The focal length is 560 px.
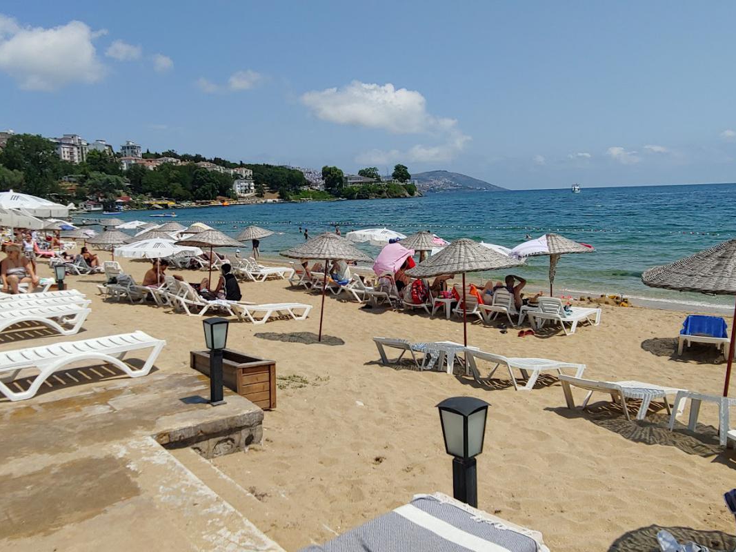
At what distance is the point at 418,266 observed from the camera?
337 inches

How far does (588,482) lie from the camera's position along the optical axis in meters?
4.32

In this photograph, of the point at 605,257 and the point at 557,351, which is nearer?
the point at 557,351

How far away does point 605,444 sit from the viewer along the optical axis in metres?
5.15

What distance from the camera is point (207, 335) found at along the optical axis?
451 centimetres

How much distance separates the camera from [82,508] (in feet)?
9.84

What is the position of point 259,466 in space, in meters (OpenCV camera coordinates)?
(-0.83, 1.46, 4.22)

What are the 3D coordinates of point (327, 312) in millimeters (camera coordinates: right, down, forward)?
(-884, 794, 11914)

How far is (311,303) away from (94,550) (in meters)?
10.7

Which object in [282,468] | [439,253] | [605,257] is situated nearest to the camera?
[282,468]

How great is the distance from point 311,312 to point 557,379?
230 inches

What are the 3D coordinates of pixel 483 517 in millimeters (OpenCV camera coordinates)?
(479, 1011, 2355)

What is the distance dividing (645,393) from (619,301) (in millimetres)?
8745

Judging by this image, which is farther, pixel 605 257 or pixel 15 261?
pixel 605 257

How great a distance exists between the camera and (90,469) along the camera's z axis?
11.3ft

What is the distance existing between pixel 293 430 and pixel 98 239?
439 inches

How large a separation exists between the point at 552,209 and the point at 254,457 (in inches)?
3059

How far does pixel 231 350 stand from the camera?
577 centimetres

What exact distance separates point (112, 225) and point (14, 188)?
54.3 meters

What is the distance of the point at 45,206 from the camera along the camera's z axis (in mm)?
11825

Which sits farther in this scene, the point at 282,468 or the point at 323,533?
the point at 282,468

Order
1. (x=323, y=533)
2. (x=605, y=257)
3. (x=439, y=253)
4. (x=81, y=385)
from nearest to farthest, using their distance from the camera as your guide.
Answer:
1. (x=323, y=533)
2. (x=81, y=385)
3. (x=439, y=253)
4. (x=605, y=257)

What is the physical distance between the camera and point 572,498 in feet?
13.3
